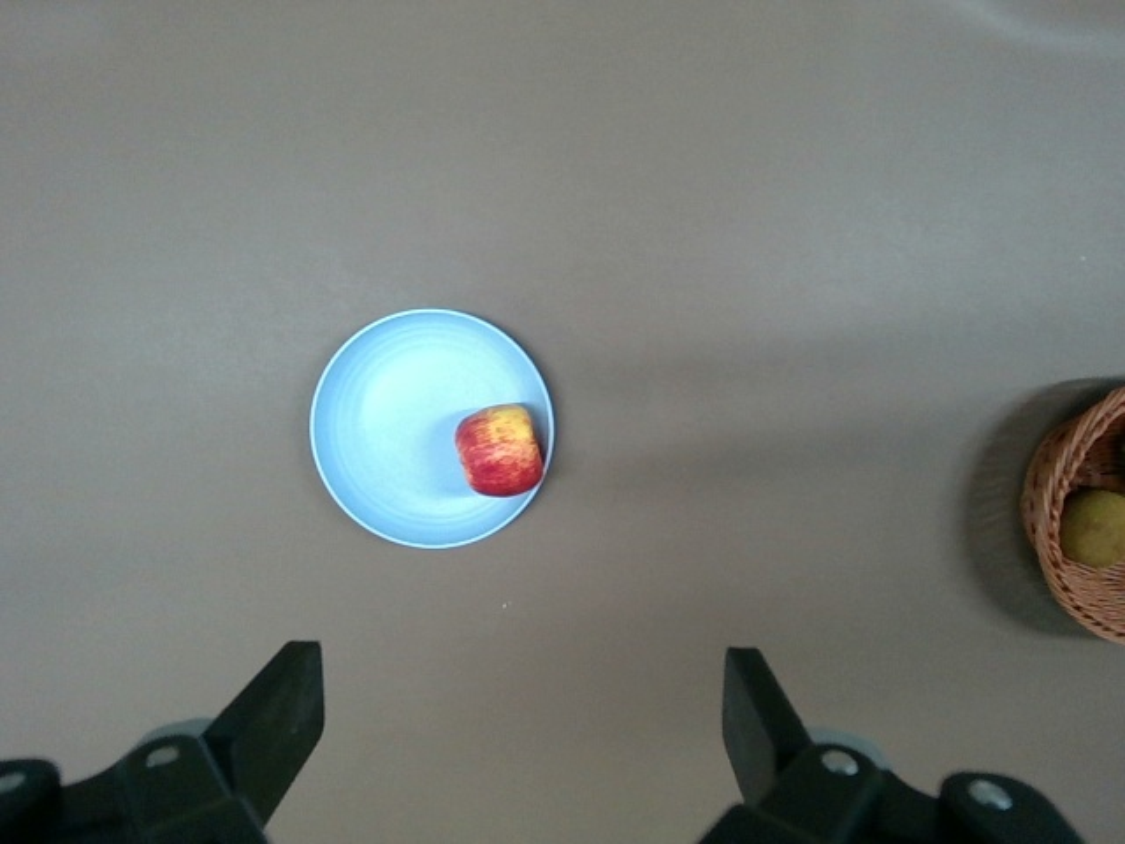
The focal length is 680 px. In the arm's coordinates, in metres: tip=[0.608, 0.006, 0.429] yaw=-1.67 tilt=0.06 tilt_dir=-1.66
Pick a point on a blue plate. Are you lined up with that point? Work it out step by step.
Blue plate: pixel (396, 391)
Spot straight below the gripper: (525, 471)
Gap right in the picture ~ -0.107 m
Gap up in the picture ~ 0.061 m
Picture right, in the arm's axes = (cos(yaw), sin(yaw)) = (cos(-1.67), sin(-1.67)) = (-0.099, -0.995)
Picture up, in the arm's axes = (-sin(yaw), cos(yaw)) = (0.995, -0.099)
Move = gap right * picture right + gap up * picture up = -0.107 * (-0.099, -0.995) + 0.061 * (0.995, -0.099) = (0.071, 0.100) m
Target = tip + move = (0.608, 0.006) + (0.071, 0.100) = (0.679, 0.106) m
Length of the move = sqrt(0.071**2 + 0.100**2) = 0.123 m
Lined up (within 0.02 m)? 0.123 >= 0.02, so no
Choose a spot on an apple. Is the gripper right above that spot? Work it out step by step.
Apple: pixel (498, 449)
Spot straight below the gripper: (525, 471)
Gap right in the picture ~ -0.020 m
Gap up in the picture ~ 0.018 m
Picture right, in the arm's axes = (cos(yaw), sin(yaw)) = (cos(-1.67), sin(-1.67)) = (-0.099, -0.995)
Picture up, in the arm's axes = (-sin(yaw), cos(yaw)) = (0.995, -0.099)
Move = gap right * picture right + gap up * picture up = -0.020 * (-0.099, -0.995) + 0.018 * (0.995, -0.099) = (0.020, 0.018) m
Target = tip + move = (0.608, 0.006) + (0.020, 0.018) = (0.628, 0.024) m
Length of the move = sqrt(0.020**2 + 0.018**2) = 0.027 m
Lined up (within 0.02 m)? 0.027 >= 0.02, so no
